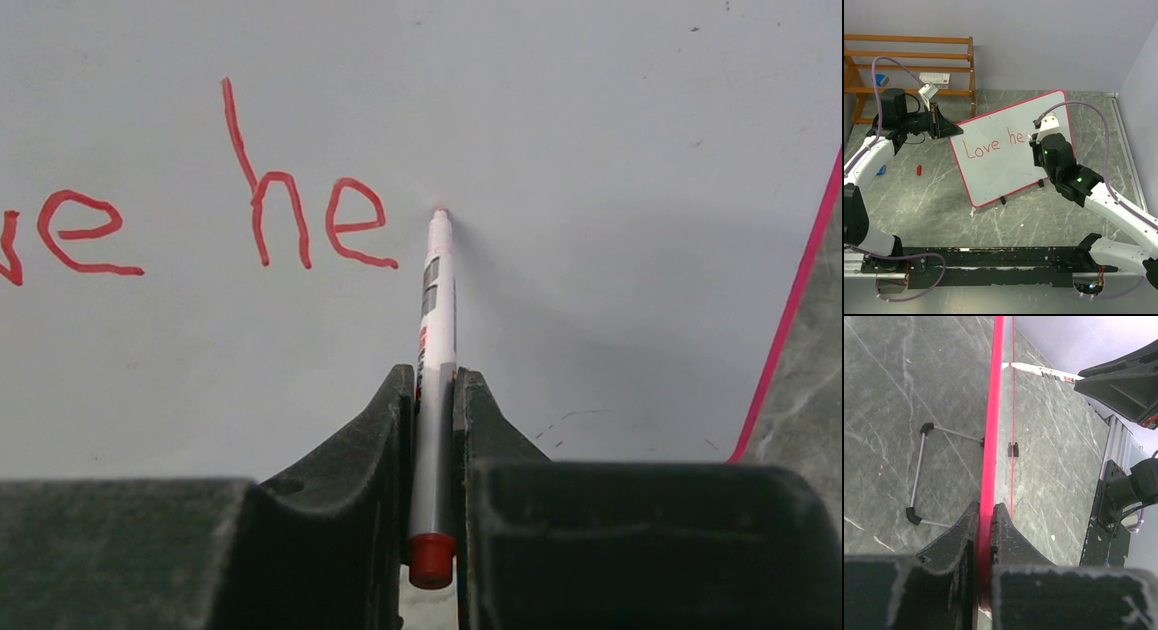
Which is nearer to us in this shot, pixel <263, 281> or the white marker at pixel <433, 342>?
The white marker at pixel <433, 342>.
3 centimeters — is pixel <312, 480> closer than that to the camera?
No.
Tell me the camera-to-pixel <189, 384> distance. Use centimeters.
24 centimeters.
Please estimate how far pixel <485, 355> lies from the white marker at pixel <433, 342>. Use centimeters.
10 centimeters.
